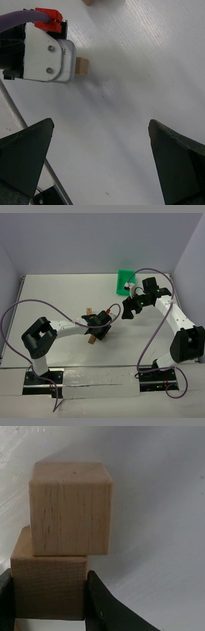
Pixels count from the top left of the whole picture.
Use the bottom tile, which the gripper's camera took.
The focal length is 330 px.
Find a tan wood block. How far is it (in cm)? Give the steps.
Pixel: (50, 584)
Endpoints: (11, 572), (87, 575)
Size in the image = √((87 - 11)² + (575 - 572)²) = 76 px
Actual size ≈ 2.9 cm
Distance from the camera = focal length × actual size / size in the image = 330 × 2.9 / 76 = 12.6 cm
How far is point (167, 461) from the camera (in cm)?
14.1
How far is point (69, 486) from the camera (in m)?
0.113
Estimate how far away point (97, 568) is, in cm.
16.1
